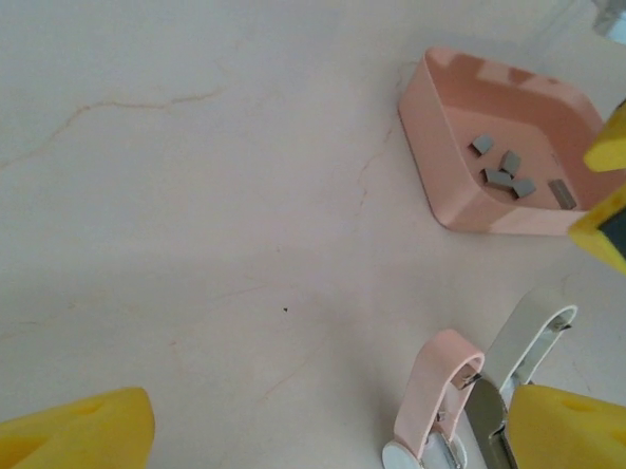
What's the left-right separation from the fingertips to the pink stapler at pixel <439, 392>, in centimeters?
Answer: 4.0 centimeters right.
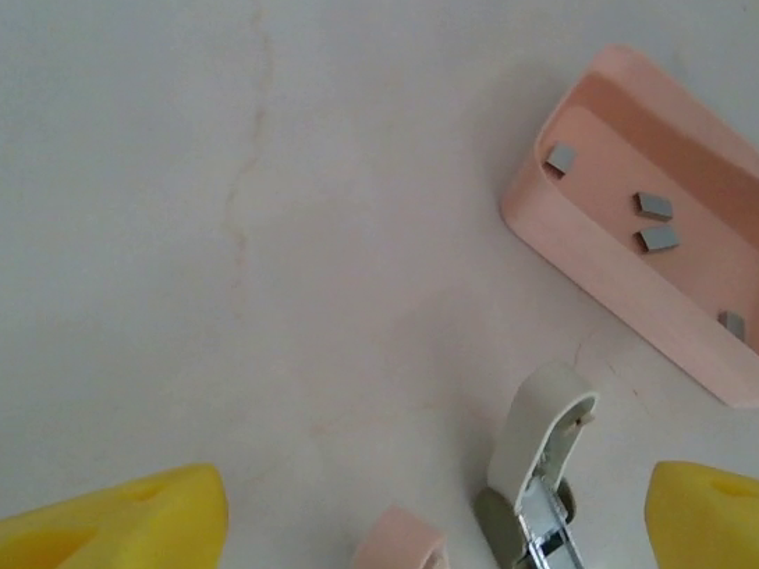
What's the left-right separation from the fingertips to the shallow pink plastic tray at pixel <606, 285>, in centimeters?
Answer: 8.1 centimeters right.
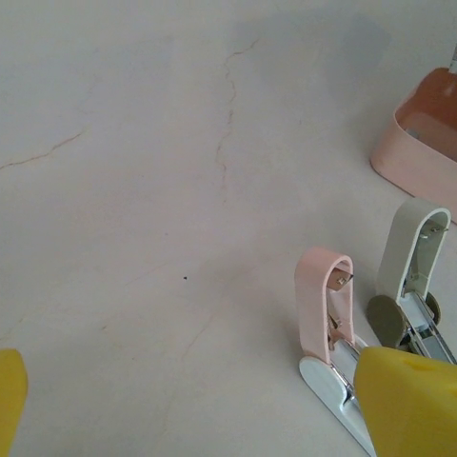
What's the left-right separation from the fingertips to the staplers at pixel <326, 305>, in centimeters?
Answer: 5.9 centimeters right.
